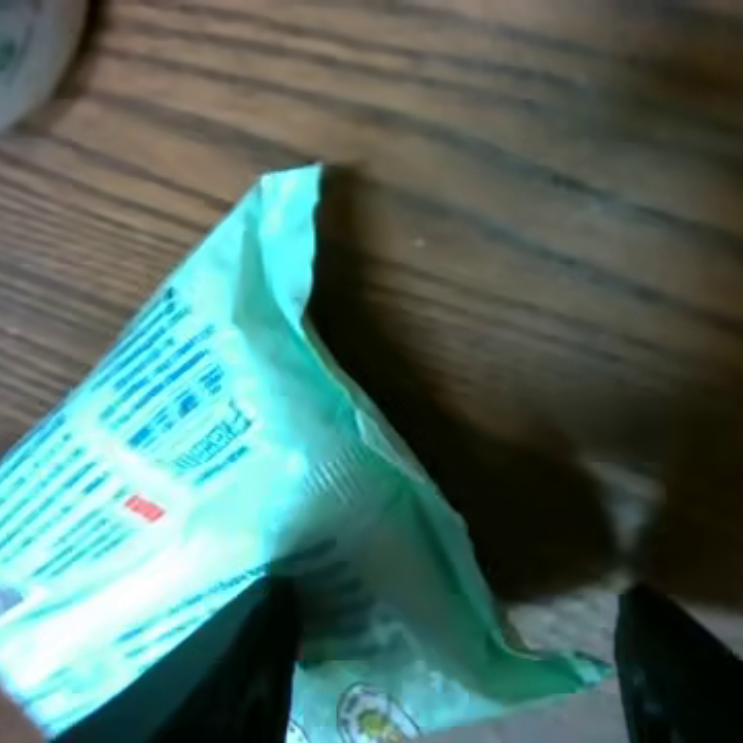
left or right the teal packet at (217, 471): Left.
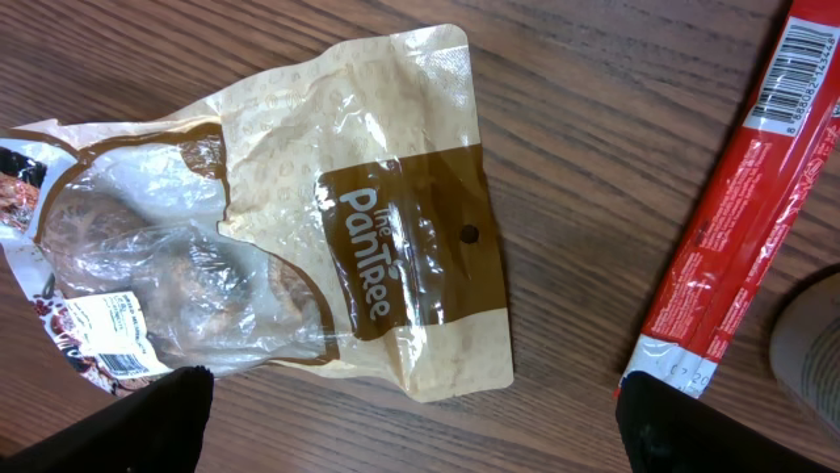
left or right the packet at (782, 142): Right.
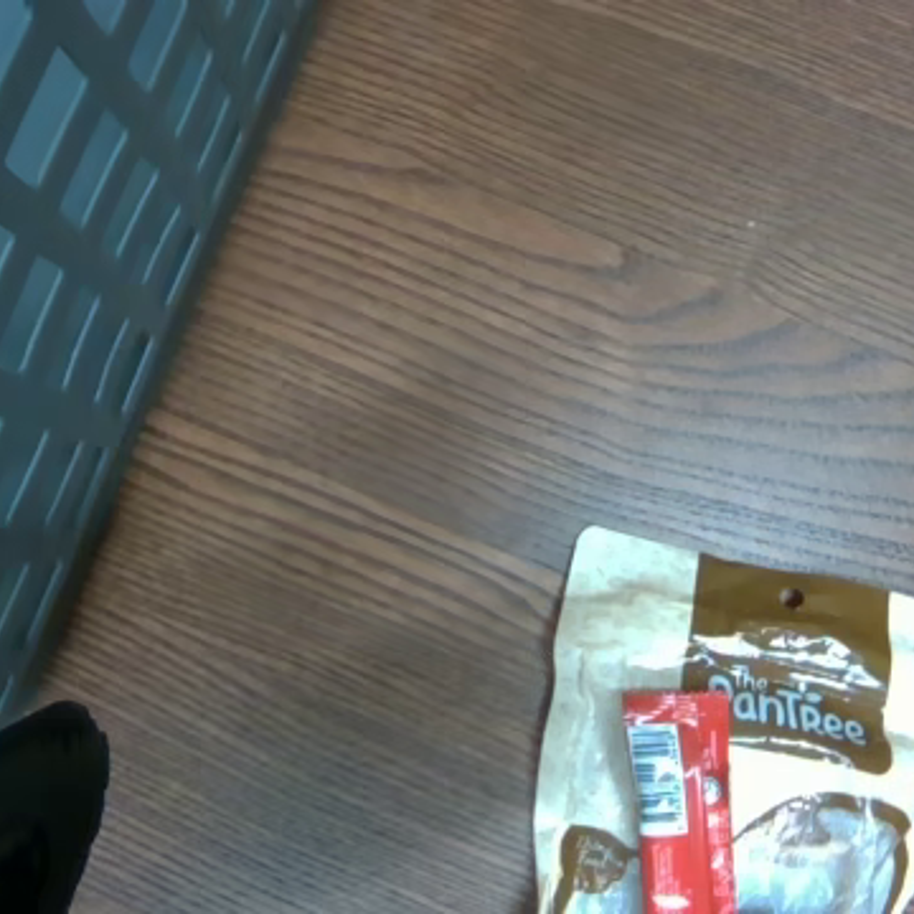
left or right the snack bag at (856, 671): Right.
